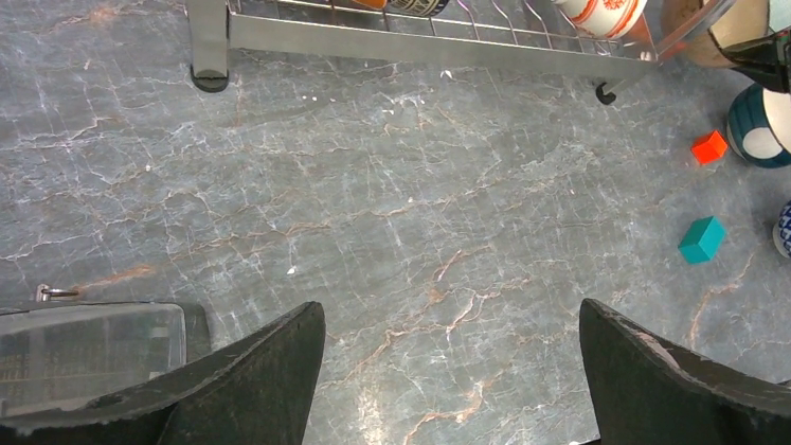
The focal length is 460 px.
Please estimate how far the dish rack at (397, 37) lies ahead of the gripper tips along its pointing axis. 22.6 cm
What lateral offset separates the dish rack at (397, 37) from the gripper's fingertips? 3.5 cm to the left
